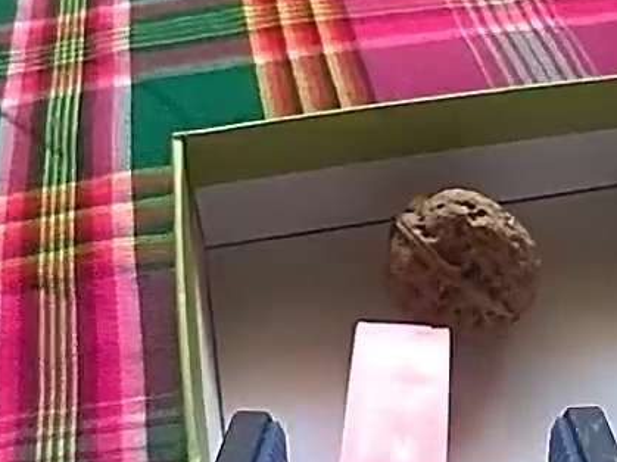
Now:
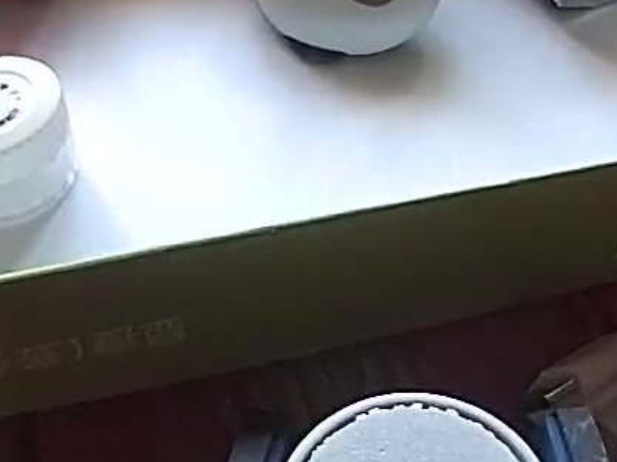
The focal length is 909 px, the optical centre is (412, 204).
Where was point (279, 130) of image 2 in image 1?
out of view
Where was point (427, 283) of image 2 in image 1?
out of view
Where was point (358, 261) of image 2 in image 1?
out of view
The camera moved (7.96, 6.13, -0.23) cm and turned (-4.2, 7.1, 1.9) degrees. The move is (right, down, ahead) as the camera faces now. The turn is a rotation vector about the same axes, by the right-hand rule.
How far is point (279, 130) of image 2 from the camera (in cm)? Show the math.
Match in image 1: out of view, so can't triangulate
Depth by eye ≈ 17.6 cm
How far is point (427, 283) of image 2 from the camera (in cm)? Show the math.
Match in image 1: out of view, so can't triangulate
Depth by eye ≈ 13.7 cm
